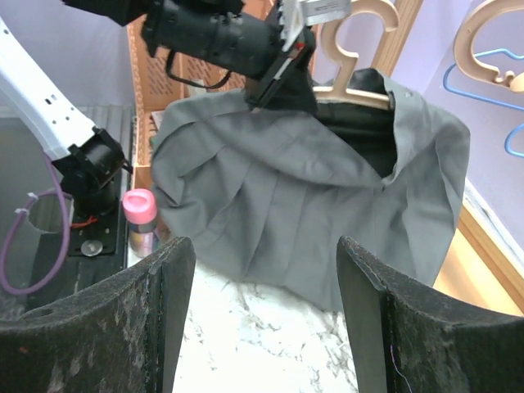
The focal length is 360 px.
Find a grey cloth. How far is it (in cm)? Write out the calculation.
Location: (268, 188)
Opposite edges: (160, 212), (463, 185)
Span in the image = sqrt((463 - 160)^2 + (212 - 185)^2) = 304 px
Real span ≈ 41.5 cm
Depth = focal length * real span / span in the image = 360 * 41.5 / 304 = 49.1 cm
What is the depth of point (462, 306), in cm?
7.6
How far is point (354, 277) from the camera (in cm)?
11.3
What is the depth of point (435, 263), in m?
0.475
